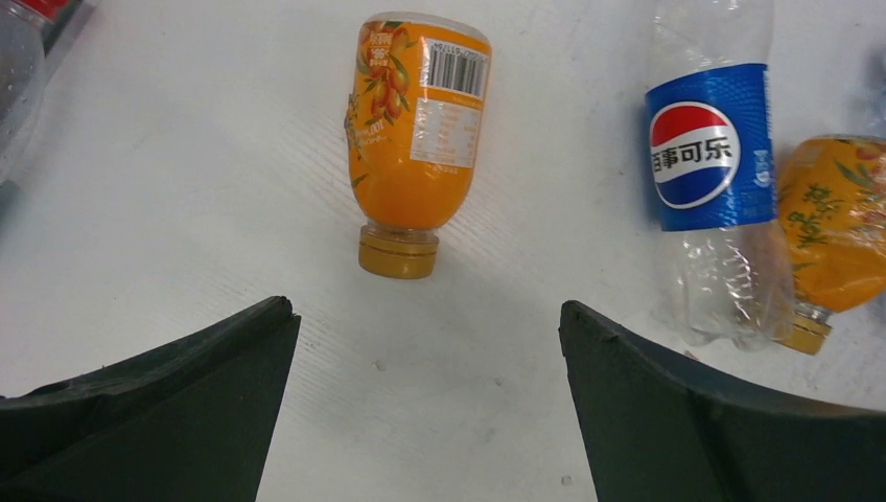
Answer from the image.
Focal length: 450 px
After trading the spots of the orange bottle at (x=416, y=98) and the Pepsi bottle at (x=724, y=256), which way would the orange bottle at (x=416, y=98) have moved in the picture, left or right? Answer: Right
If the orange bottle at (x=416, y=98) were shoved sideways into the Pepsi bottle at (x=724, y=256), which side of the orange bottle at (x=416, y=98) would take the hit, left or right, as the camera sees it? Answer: Right
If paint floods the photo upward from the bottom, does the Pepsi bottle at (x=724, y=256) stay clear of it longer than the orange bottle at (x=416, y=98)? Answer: No
